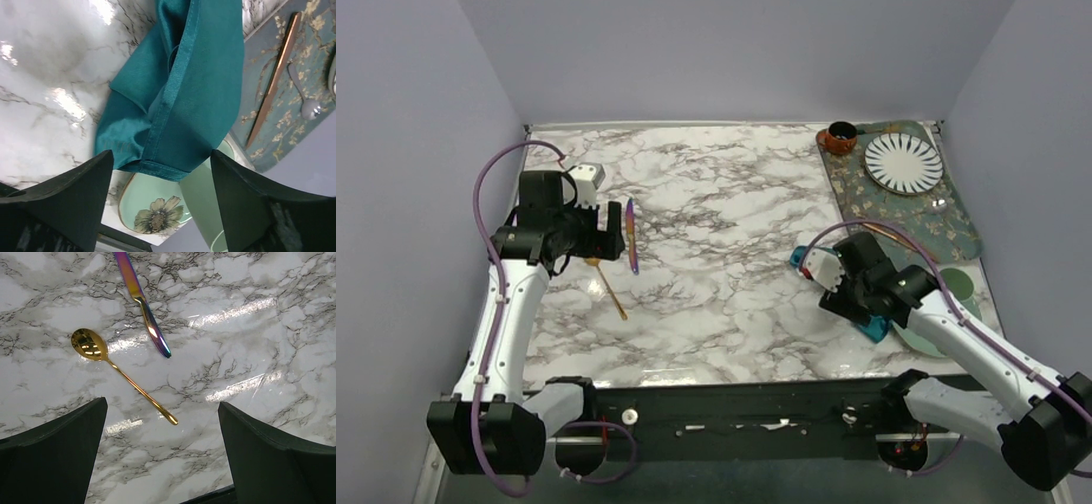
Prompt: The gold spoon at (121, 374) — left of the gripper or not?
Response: Yes

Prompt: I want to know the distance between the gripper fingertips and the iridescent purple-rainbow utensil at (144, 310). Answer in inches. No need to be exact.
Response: Distance from the claw tips to the iridescent purple-rainbow utensil at (144, 310) is estimated at 8 inches.

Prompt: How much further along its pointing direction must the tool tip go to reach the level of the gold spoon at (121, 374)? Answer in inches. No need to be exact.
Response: The approach depth from the fingertips to the gold spoon at (121, 374) is about 5 inches.

